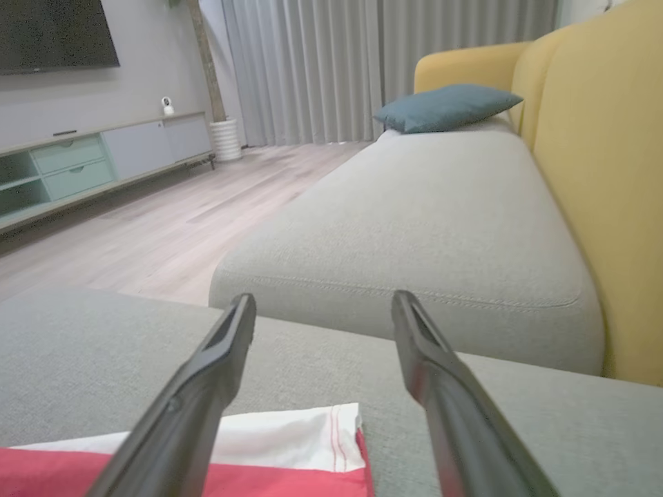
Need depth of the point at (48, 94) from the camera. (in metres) 2.10m
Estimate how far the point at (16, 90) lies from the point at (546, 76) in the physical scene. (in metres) 2.69m
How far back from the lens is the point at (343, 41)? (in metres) 3.32m
